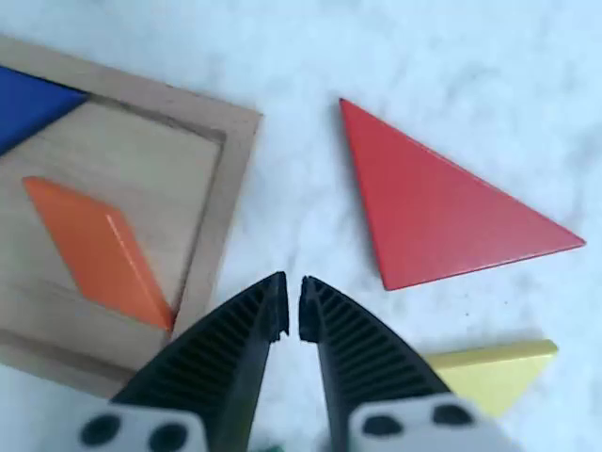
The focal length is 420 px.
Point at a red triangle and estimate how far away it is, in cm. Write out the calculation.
Pixel: (433, 207)
Endpoints: (392, 290), (464, 168)
Size in the image = √((464 − 392)² + (290 − 168)²) = 142 px
Physical size ≈ 4.7 cm
Depth = focal length × physical size / size in the image = 420 × 4.7 / 142 = 13.9 cm
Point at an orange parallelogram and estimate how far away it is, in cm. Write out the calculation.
Pixel: (94, 250)
Endpoints: (69, 268), (134, 234)
Size in the image = √((134 − 69)² + (268 − 234)²) = 73 px
Physical size ≈ 2.7 cm
Depth = focal length × physical size / size in the image = 420 × 2.7 / 73 = 15.5 cm
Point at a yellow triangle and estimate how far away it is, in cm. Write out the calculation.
Pixel: (489, 372)
Endpoints: (490, 346), (500, 415)
Size in the image = √((500 − 490)² + (415 − 346)²) = 70 px
Physical size ≈ 2.5 cm
Depth = focal length × physical size / size in the image = 420 × 2.5 / 70 = 15.0 cm
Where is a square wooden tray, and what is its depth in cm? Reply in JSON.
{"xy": [222, 209], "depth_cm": 14.9}
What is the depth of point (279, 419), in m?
0.171
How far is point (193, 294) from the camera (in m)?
0.156
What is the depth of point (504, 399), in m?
0.153
